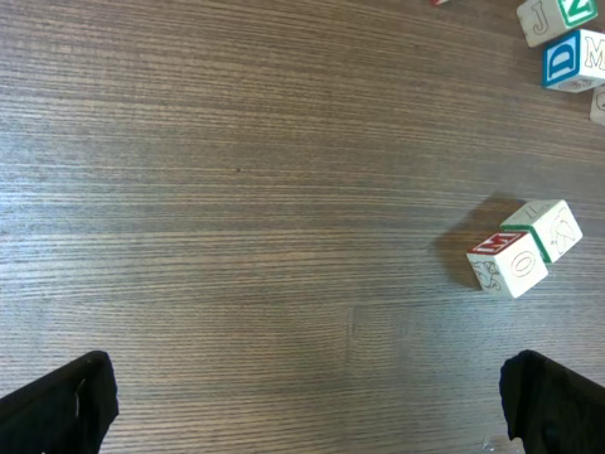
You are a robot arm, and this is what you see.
Do you think the spot at (574,368) or the spot at (69,40) is closer to the camera? Return JSON.
Answer:
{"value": "spot at (69,40)"}
Tell me which of the spot at (356,249) and the spot at (557,186) is more distant from the lens. Return JSON.
Answer:
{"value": "spot at (557,186)"}
Depth to the spot at (464,203), please. In millimeters, please. Return JSON.
Answer:
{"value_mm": 266}
I'd like the distance from the camera to the spot at (156,305). In millimeters, please. Return JSON.
Answer:
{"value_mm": 220}
How far does the spot at (253,399) lie from the point of view of this shot, in millimeters? Return JSON.
Answer:
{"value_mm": 232}
